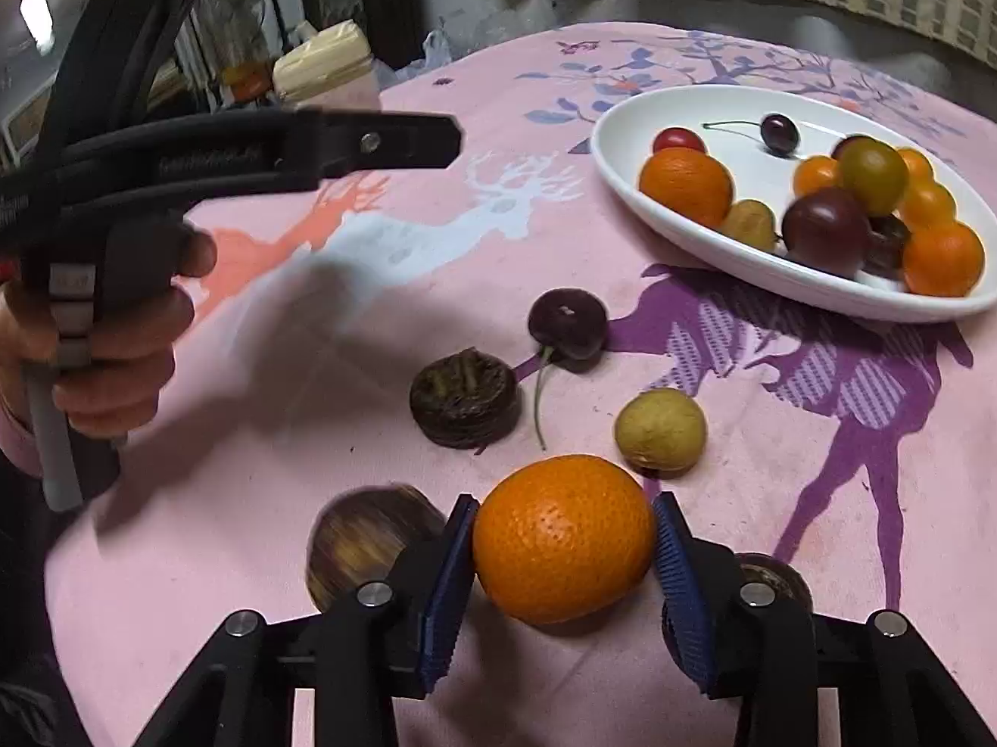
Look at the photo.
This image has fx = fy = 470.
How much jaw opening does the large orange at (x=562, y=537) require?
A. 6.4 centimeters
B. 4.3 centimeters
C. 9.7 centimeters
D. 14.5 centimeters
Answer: B
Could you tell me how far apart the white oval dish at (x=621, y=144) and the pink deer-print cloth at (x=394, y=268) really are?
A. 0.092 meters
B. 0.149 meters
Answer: B
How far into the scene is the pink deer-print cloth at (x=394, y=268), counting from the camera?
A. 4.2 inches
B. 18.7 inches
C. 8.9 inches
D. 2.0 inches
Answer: C
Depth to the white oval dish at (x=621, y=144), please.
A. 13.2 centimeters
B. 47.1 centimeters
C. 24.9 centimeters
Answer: C
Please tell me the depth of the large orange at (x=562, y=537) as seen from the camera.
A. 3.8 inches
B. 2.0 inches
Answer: A
